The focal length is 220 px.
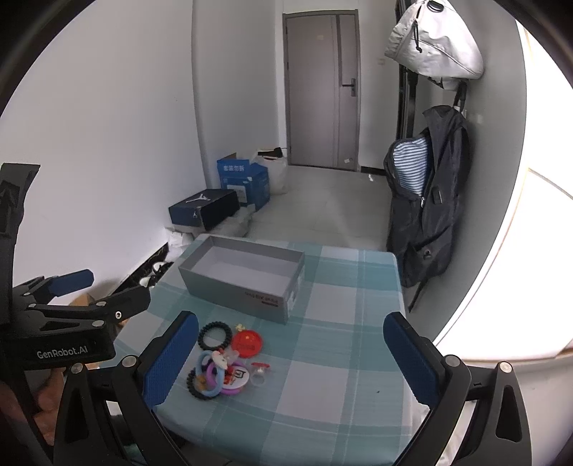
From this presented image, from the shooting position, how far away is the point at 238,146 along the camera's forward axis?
5.394ft

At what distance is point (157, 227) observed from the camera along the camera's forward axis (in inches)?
40.91

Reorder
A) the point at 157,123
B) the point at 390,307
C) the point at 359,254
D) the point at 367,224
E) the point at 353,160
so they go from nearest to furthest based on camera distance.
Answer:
1. the point at 390,307
2. the point at 359,254
3. the point at 157,123
4. the point at 367,224
5. the point at 353,160

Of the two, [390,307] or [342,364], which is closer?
[342,364]

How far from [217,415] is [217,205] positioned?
106.0 centimetres

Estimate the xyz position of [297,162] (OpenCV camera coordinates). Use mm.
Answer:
(68, -1039, 2541)

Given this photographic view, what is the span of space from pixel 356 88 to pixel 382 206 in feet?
4.540

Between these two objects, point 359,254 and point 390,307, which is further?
point 359,254

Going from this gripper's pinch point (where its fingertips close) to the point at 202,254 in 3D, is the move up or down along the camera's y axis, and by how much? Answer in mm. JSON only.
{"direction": "up", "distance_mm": 25}

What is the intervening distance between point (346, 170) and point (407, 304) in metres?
1.965

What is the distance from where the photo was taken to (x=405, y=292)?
2.543 feet

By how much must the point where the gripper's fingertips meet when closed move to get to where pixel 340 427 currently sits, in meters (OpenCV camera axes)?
(0.052, 0.161, 0.050)

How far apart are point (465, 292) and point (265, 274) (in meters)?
0.412

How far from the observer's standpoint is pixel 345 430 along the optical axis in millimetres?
175

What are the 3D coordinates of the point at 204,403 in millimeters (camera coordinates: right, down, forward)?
(-106, 188, 203)

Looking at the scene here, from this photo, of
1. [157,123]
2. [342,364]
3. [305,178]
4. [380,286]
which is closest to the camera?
[342,364]

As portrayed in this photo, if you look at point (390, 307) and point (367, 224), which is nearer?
point (390, 307)

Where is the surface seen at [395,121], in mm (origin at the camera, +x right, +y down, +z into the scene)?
(1086, -1324, 1848)

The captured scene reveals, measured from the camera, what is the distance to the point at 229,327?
0.300m

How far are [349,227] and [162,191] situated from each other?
1.123 metres

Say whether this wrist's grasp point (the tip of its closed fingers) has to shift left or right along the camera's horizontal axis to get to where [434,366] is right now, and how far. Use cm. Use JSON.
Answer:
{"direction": "right", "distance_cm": 5.1}

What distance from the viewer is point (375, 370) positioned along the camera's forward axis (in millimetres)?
234

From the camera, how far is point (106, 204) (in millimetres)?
710

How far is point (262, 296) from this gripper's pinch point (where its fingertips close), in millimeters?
158

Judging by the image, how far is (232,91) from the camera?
4.452 ft

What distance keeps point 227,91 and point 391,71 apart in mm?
1640

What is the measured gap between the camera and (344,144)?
223.8cm
